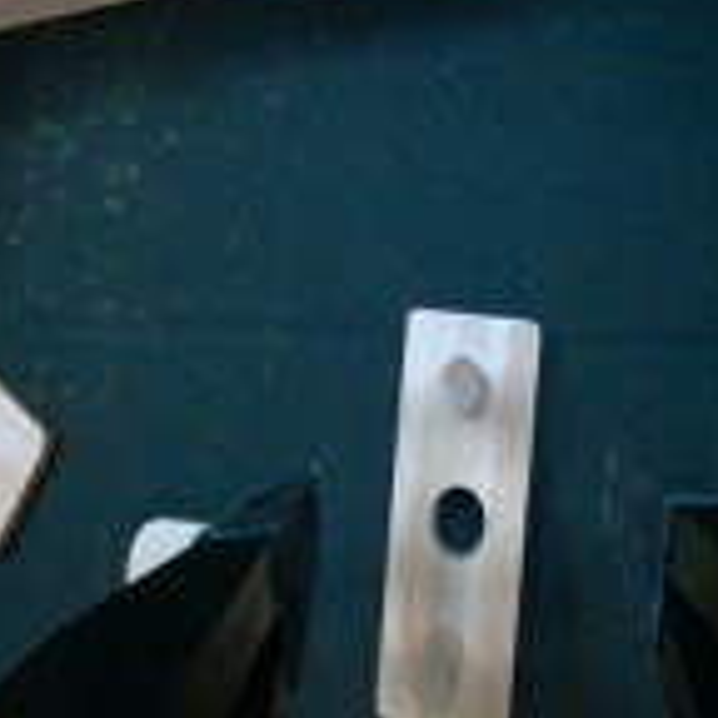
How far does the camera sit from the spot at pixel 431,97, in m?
0.194 m
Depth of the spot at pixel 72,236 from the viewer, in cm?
21.1 cm
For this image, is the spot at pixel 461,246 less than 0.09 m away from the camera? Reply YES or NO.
NO
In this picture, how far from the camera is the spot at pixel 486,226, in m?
0.189 m
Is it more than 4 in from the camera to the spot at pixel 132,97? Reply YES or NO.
YES
